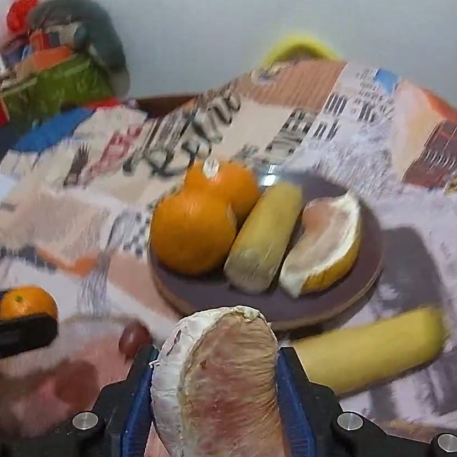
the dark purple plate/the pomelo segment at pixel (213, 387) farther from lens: The dark purple plate.
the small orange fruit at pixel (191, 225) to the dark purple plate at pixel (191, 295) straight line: 2.0 inches.
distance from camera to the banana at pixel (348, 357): 6.9 inches.
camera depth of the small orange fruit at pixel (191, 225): 9.2 inches.
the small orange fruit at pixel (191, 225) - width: 2.4 inches.
